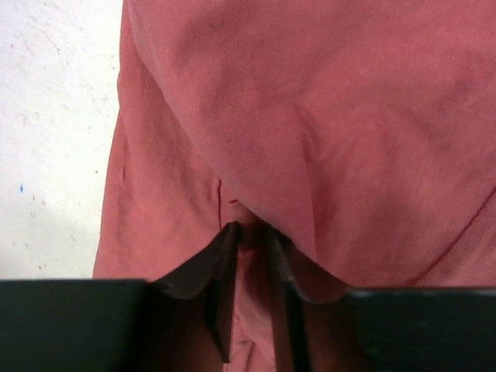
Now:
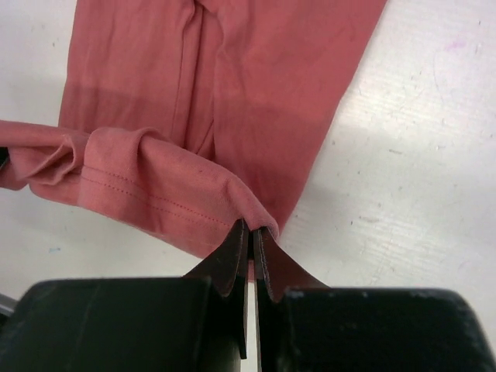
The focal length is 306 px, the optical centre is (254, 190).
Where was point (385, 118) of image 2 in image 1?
out of view
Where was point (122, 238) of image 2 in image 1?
out of view
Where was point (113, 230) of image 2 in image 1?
out of view
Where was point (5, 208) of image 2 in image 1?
out of view
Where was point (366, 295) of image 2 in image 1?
on the gripper
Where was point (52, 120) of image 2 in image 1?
hidden
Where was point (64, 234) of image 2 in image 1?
out of view
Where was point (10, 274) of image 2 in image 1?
out of view
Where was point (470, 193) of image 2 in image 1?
out of view
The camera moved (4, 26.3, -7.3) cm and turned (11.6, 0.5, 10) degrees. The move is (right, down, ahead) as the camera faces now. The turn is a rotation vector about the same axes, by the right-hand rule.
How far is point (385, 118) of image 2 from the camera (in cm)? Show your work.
In image 1: out of view, so can't triangulate
Depth ~ 23.3 cm
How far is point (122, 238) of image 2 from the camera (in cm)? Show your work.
In image 1: out of view, so can't triangulate
Depth ~ 30.5 cm
